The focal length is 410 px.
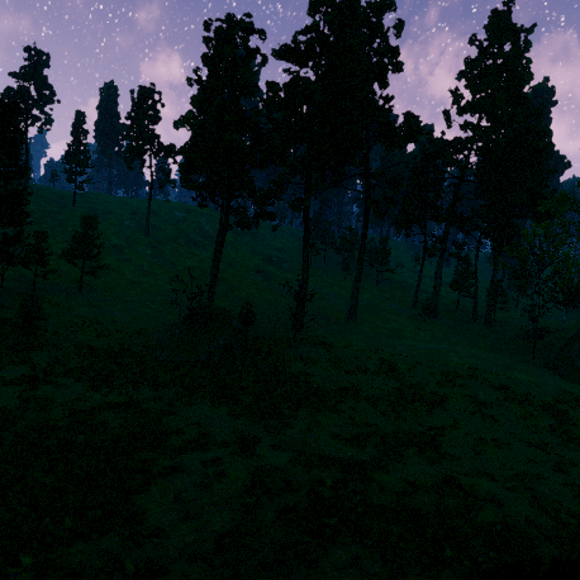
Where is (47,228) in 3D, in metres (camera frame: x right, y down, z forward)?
(-36.43, -9.26, 61.93)

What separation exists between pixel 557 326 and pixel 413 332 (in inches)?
1030

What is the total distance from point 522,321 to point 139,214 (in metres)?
71.0

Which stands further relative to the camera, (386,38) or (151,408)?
(386,38)

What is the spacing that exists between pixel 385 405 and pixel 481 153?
4101cm

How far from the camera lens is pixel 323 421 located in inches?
879

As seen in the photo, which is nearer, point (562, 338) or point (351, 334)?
point (351, 334)

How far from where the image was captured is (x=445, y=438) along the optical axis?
21.6 m

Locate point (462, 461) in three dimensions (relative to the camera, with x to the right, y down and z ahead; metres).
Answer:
(8.28, 8.20, 19.25)

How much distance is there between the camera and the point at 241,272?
66851 millimetres

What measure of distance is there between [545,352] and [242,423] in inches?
1518

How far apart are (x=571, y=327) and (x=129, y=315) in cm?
5985

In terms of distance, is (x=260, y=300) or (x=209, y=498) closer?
(x=209, y=498)

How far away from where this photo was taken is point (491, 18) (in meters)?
53.2

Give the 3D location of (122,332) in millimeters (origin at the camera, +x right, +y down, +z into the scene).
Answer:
(-14462, 3653, 35480)

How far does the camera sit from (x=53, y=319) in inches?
1379

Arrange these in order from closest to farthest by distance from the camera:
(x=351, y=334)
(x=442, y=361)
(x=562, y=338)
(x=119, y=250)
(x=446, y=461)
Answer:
(x=446, y=461) → (x=442, y=361) → (x=351, y=334) → (x=562, y=338) → (x=119, y=250)

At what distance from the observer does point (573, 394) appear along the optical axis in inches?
1242

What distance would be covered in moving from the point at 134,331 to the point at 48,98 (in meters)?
54.7

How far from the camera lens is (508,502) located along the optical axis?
1446cm

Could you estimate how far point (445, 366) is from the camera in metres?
35.2

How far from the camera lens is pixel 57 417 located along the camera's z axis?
61.2 ft

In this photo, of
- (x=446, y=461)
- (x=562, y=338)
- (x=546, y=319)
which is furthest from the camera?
(x=546, y=319)
